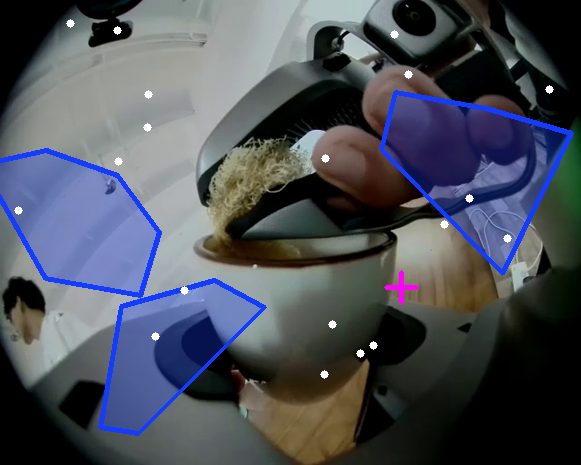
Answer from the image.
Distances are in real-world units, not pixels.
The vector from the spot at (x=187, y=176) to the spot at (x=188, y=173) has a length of 0.07m.
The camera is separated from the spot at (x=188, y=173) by 2.69m.
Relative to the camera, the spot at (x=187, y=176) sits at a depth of 2.70m.
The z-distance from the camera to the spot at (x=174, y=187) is 2.52m.
